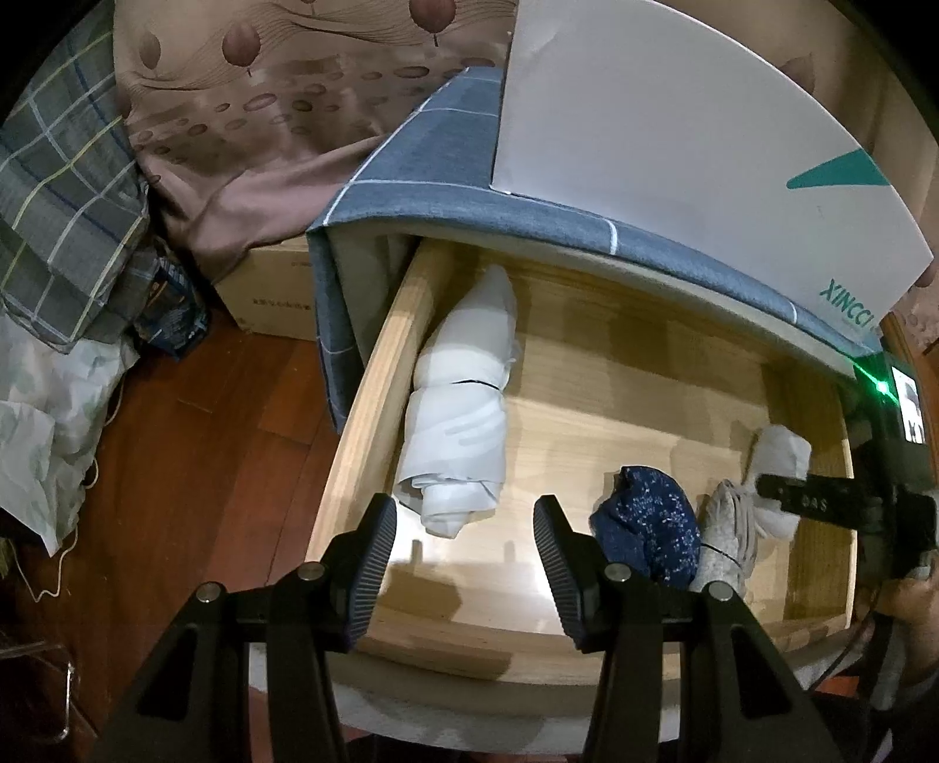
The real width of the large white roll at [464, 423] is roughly 2.2 inches.
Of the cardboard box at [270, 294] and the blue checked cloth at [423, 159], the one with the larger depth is the cardboard box.
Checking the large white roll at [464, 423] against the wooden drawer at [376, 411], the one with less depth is the wooden drawer.
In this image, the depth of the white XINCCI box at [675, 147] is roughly 4.1 inches.
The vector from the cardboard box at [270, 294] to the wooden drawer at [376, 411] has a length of 18.5 inches.
